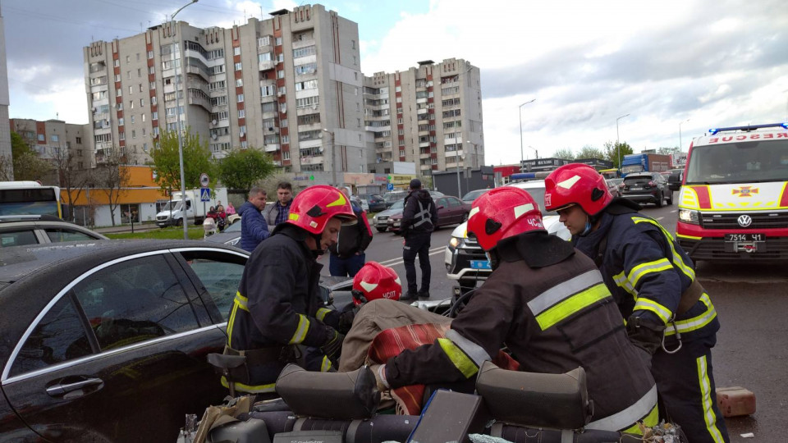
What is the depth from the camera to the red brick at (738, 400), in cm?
421.1
